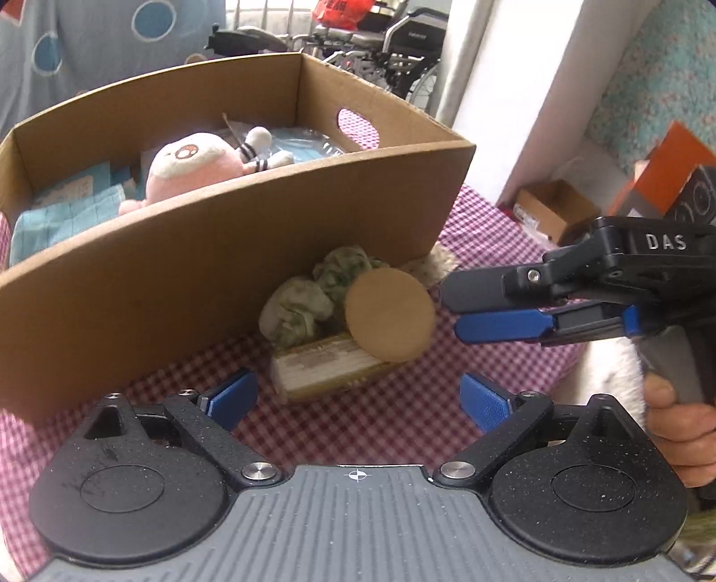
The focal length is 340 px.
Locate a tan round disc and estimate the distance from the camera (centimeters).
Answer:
(389, 316), 16.3 centimeters

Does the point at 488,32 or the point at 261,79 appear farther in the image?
the point at 488,32

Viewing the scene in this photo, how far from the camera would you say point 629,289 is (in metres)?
0.094

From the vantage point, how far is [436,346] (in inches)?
9.13

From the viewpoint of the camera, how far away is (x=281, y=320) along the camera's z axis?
0.556ft

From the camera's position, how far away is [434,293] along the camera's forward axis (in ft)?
0.864

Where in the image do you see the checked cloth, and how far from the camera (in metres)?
(403, 430), 0.188 metres

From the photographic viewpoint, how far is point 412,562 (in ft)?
0.122

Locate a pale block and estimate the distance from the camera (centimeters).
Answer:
(331, 367), 14.8 centimeters

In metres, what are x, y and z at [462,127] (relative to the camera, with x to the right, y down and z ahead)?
(0.328, -0.533, 0.949)

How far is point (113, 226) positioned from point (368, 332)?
0.122 m

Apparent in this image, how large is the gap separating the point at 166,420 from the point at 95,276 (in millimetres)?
78

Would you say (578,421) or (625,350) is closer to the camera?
(578,421)

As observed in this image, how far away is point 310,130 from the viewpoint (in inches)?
13.89

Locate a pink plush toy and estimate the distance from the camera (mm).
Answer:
(193, 166), 205 mm

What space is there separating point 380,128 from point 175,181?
0.588 ft

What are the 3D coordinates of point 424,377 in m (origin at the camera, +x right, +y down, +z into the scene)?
(0.042, 0.055, 0.214)

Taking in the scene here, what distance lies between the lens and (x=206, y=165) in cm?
21.2

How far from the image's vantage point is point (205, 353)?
0.630 feet

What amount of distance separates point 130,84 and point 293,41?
3.796 feet

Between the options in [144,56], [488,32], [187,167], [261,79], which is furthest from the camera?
[144,56]

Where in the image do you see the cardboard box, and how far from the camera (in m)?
(202, 269), 0.148 m
